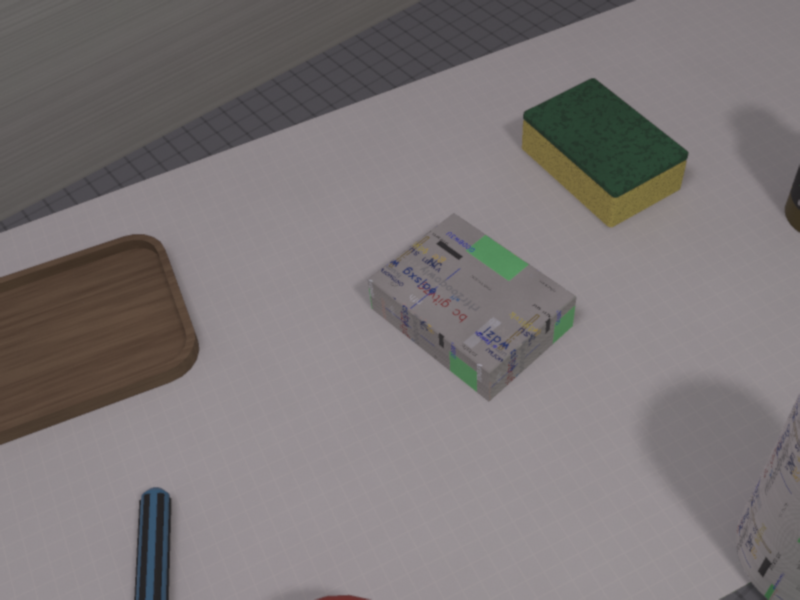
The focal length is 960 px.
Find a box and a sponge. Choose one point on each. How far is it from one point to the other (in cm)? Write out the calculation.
Box: at (472, 305), depth ≈ 51.4 cm
Sponge: at (603, 151), depth ≈ 57.5 cm
Difference across the image ≈ 12.3 cm
Depth difference = 57.5 − 51.4 = 6.1 cm
Total distance = √(difference across the image² + depth difference²) = √(12.3² + 6.1²) = 13.7 cm
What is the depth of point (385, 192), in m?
0.611
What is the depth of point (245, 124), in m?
0.663
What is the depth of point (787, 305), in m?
0.536
